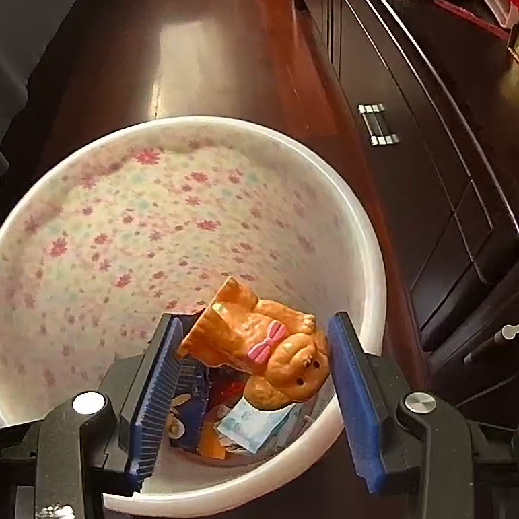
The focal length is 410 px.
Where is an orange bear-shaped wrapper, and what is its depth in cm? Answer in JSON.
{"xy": [267, 340], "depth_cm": 10.6}
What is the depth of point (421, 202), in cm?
44.4
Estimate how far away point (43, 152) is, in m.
0.889
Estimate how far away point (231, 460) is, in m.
0.320
